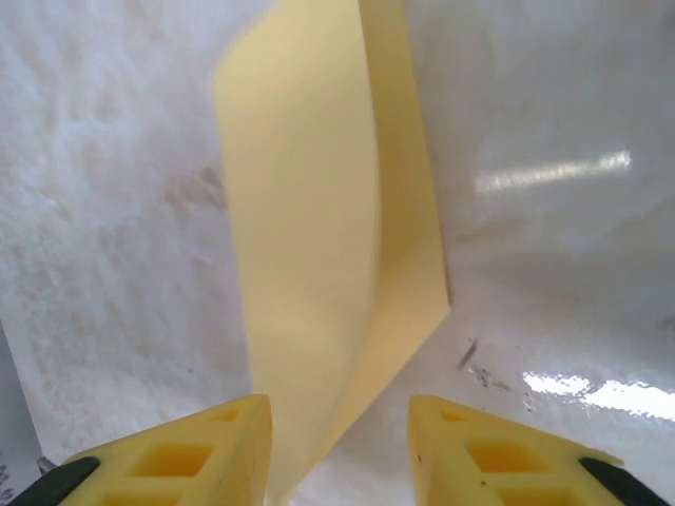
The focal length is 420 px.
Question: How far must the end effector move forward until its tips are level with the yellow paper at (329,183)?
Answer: 6.9 centimetres

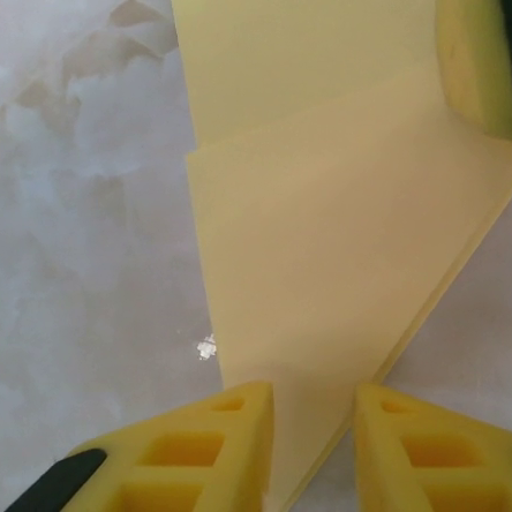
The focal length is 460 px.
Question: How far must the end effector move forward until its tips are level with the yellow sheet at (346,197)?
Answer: 3.2 centimetres

